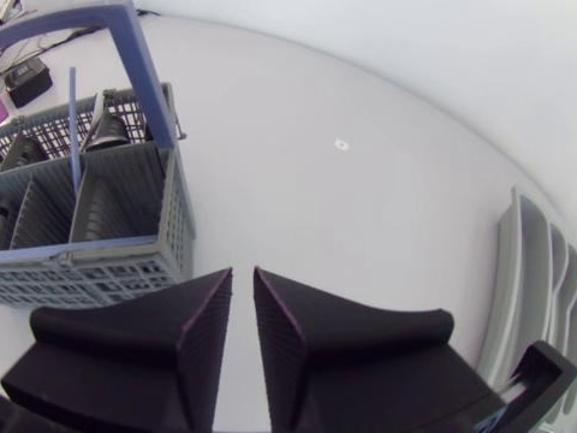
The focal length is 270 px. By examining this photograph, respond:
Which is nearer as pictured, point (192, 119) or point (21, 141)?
point (21, 141)

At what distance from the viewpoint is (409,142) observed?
37.7cm

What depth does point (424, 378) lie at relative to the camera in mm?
39

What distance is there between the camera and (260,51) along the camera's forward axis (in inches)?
18.96

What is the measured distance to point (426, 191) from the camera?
1.072 feet

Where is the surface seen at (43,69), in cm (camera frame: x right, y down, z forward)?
(-48.4, -30.1, 32.3)

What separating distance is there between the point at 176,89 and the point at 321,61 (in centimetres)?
29.2

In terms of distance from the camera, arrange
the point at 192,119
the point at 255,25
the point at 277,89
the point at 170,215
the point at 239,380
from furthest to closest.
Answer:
the point at 255,25, the point at 277,89, the point at 192,119, the point at 239,380, the point at 170,215

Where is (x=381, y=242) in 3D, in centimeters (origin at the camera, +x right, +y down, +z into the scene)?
(9.8, 2.7, 27.5)

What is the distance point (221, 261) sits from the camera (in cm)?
23.9

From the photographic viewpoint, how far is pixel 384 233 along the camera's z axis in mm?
281

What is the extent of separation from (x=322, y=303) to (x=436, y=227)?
11.43 inches

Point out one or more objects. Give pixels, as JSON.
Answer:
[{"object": "basket", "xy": [70, 217]}]

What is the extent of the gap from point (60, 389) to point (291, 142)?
33.6 centimetres

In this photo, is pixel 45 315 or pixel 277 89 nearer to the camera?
pixel 45 315

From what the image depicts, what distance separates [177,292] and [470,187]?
425 mm

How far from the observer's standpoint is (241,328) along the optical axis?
0.686ft

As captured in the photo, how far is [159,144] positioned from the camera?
150mm
